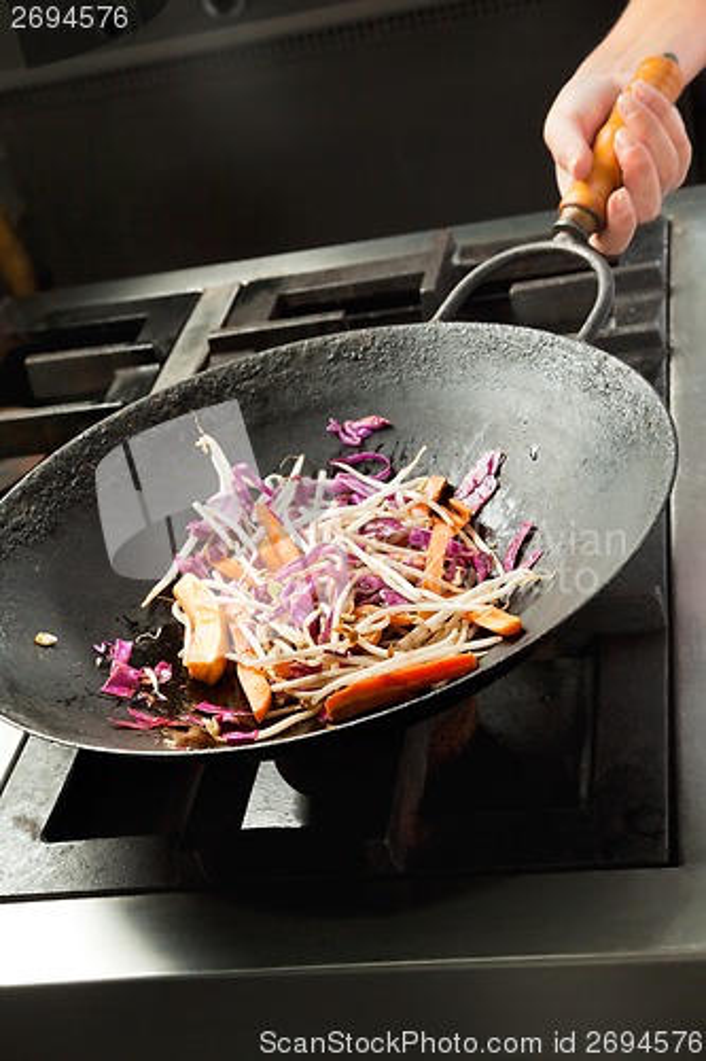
the carrot slice at pixel (395,686) depth (metres) = 1.0
camera range to the wok handle at pixel (605,160) (metres) = 1.3
the wok handle at pixel (605,160) → the shredded red cabbage at pixel (357,429) length (metres) = 0.2
